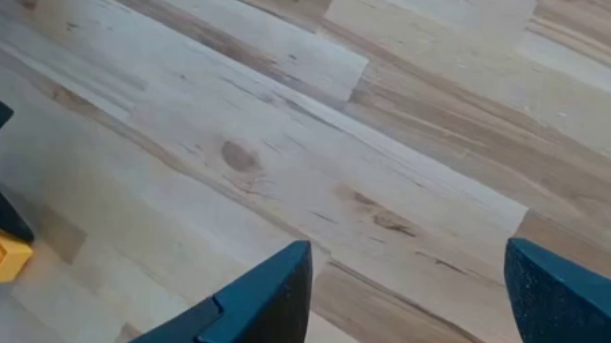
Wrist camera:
tool tip to the orange block at (2, 254):
38.6 cm
